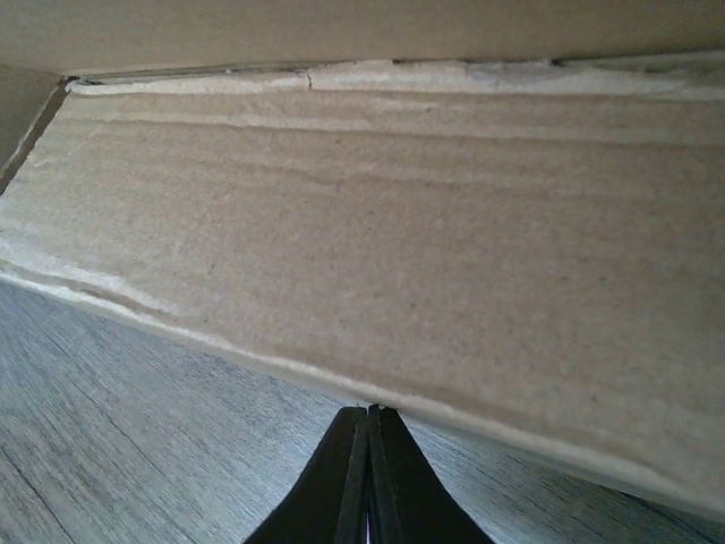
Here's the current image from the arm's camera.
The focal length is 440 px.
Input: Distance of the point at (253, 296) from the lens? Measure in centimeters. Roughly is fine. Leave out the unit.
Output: 17
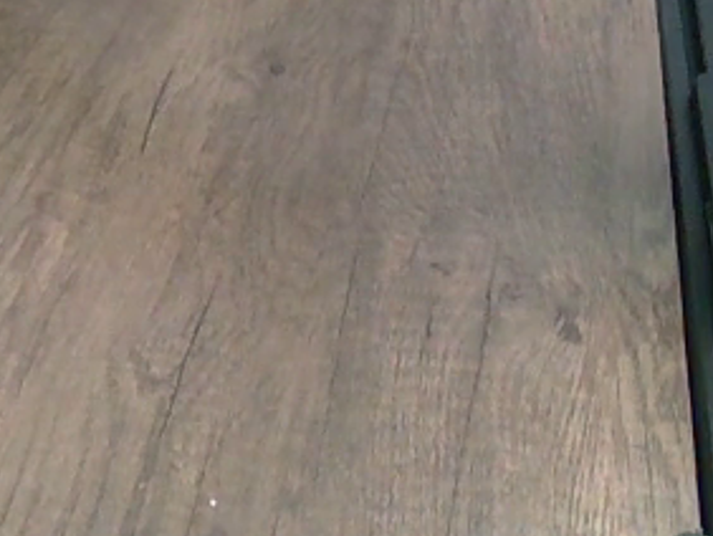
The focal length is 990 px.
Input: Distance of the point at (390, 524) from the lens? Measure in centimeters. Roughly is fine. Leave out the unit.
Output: 36
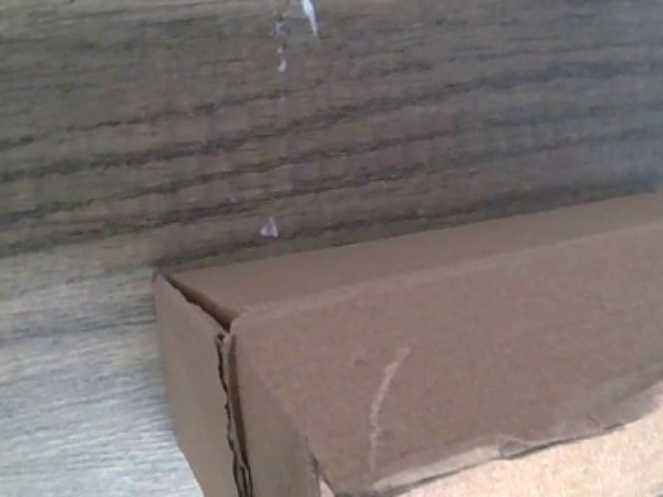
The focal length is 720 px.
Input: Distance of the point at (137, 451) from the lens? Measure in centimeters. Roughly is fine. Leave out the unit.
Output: 20
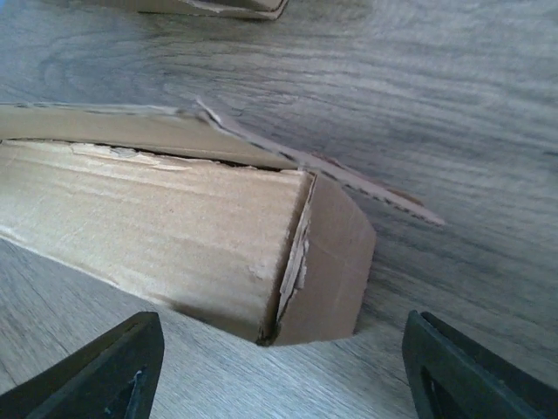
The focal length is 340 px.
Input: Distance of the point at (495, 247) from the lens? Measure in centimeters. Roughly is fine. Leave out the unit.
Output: 15
